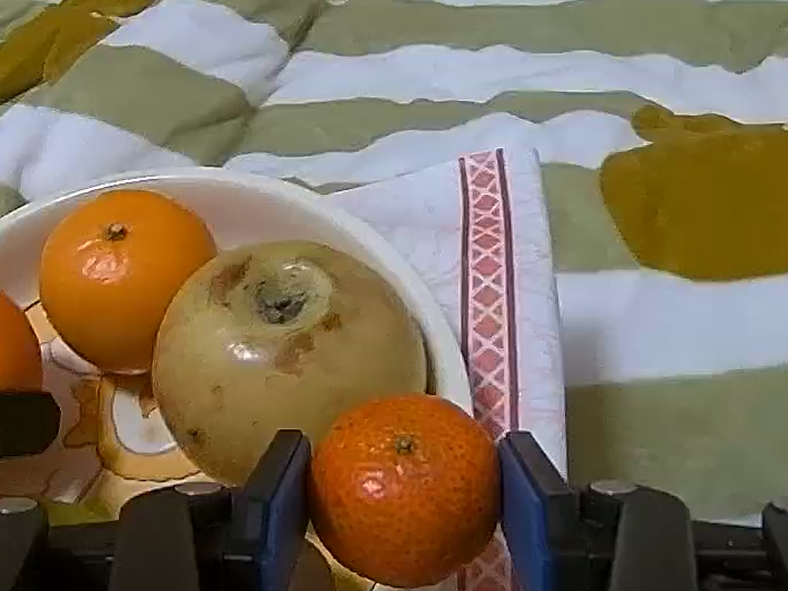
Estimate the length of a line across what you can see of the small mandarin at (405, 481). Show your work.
Actual span ≈ 3.2 cm
Opposite edges: (405, 395), (405, 589)
Apparent span = 589 - 395 = 194 px
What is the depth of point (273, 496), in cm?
11.1
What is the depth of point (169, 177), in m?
0.281
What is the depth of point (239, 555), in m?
0.096
